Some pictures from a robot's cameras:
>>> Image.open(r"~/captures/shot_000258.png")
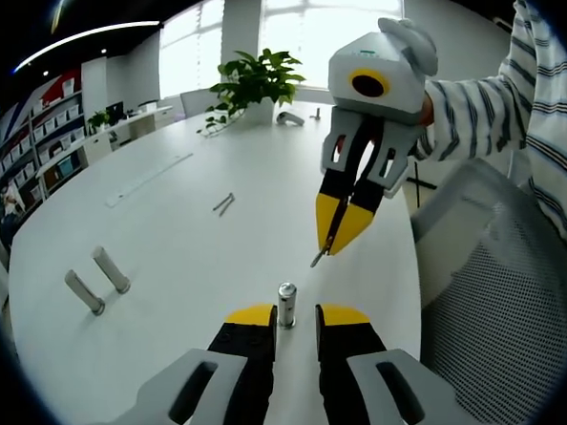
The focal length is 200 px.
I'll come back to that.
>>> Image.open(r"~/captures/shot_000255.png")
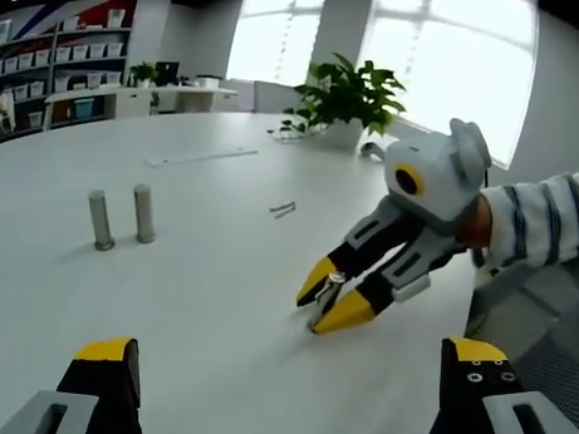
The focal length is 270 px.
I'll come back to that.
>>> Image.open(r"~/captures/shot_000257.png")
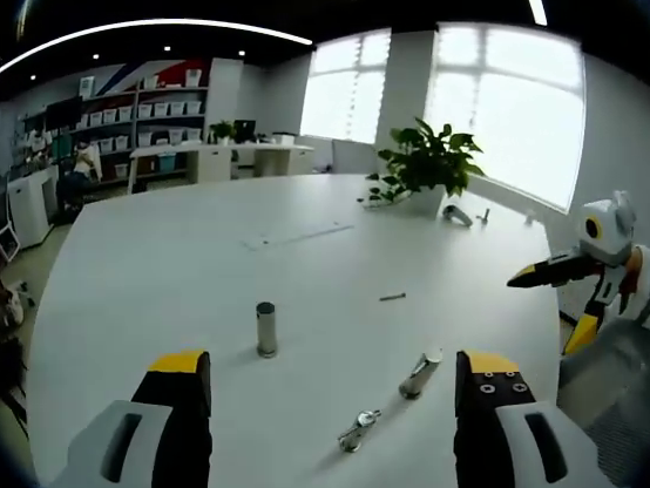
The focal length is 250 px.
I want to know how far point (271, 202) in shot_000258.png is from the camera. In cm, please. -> 34.0
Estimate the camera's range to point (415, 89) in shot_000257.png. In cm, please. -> 233.1
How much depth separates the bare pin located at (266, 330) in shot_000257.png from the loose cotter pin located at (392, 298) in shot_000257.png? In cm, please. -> 14.4
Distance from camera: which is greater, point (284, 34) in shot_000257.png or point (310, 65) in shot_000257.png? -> point (310, 65) in shot_000257.png
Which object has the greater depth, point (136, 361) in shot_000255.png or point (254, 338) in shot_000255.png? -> point (254, 338) in shot_000255.png
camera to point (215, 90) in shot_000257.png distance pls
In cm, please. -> 408.7
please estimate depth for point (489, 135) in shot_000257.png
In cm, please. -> 192.0
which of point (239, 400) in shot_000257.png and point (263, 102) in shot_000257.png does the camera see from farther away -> point (263, 102) in shot_000257.png
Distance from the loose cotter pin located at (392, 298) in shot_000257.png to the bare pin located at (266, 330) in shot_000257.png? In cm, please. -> 22.0
